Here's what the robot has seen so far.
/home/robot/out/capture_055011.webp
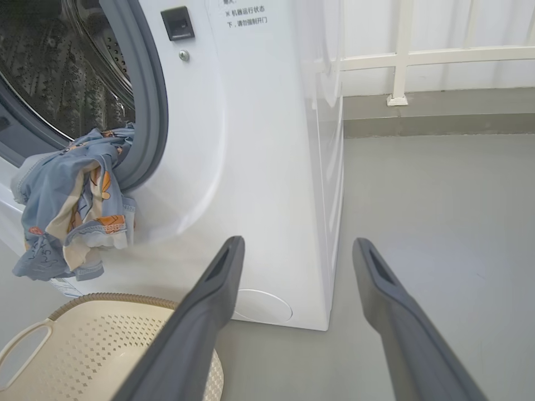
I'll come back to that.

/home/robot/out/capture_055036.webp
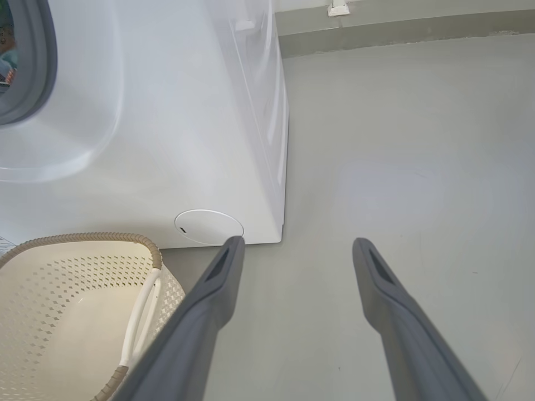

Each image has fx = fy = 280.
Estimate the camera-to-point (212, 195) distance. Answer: 35.8 centimetres
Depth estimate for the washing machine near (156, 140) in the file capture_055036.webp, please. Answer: 29.0 centimetres
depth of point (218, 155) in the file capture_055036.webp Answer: 30.2 centimetres
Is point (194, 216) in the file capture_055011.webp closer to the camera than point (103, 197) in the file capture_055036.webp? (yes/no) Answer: Yes
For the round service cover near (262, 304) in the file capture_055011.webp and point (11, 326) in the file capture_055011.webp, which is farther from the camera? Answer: Point (11, 326) in the file capture_055011.webp
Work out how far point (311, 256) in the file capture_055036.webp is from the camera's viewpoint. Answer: 43.7 centimetres
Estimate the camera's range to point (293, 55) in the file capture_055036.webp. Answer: 82.2 centimetres
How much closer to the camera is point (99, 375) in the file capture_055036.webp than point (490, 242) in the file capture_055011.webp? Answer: 9.5 centimetres
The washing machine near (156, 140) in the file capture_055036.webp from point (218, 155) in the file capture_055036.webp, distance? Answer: 6.4 centimetres
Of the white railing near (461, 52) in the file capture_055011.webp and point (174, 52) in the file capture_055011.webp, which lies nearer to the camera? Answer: Point (174, 52) in the file capture_055011.webp
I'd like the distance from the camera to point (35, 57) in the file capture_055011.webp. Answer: 45.5 centimetres
